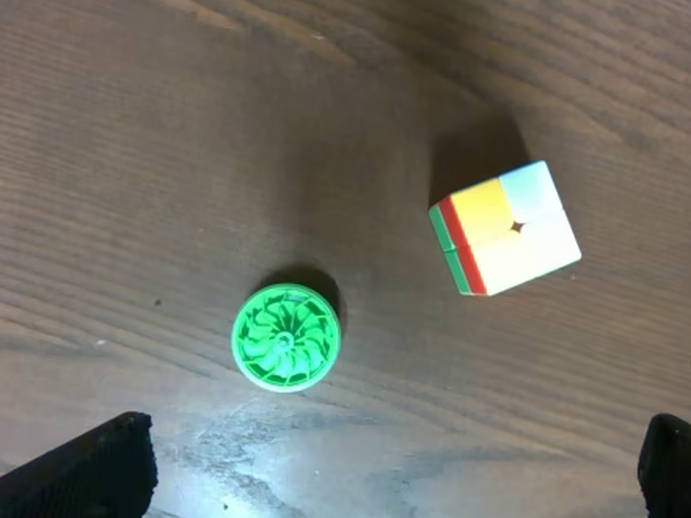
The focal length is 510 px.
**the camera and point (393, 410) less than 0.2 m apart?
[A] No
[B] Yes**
A

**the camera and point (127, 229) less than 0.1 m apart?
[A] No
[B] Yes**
A

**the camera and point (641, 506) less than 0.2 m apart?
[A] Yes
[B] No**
B

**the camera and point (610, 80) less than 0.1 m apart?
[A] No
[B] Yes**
A

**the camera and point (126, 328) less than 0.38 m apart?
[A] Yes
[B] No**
A

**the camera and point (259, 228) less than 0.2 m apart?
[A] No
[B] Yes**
A

